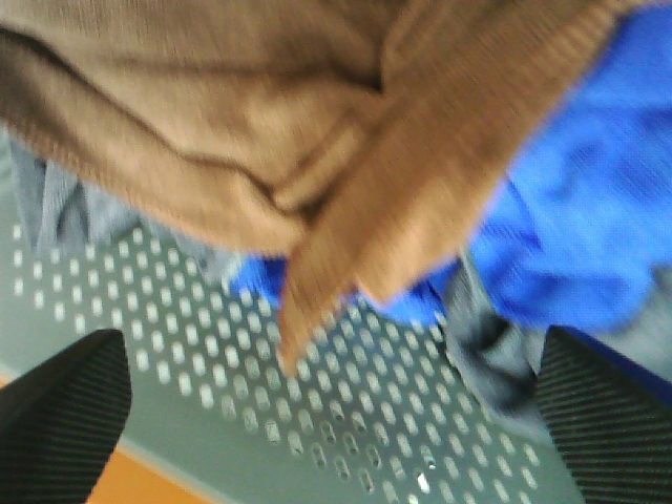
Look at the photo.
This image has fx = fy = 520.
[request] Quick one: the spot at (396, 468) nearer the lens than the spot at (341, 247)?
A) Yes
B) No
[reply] B)
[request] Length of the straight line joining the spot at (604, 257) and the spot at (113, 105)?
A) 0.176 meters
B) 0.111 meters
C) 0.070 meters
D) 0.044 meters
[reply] A)
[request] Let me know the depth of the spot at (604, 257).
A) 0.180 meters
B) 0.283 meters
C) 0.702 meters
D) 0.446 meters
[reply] A)
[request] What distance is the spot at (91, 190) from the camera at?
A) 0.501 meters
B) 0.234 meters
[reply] B)
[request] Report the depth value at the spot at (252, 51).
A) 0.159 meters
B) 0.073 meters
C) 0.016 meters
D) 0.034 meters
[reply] A)
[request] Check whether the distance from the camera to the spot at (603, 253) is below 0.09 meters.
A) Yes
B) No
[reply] B)
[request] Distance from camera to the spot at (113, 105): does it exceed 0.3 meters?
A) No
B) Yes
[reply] A)
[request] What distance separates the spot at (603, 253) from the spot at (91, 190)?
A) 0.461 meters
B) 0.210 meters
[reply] B)
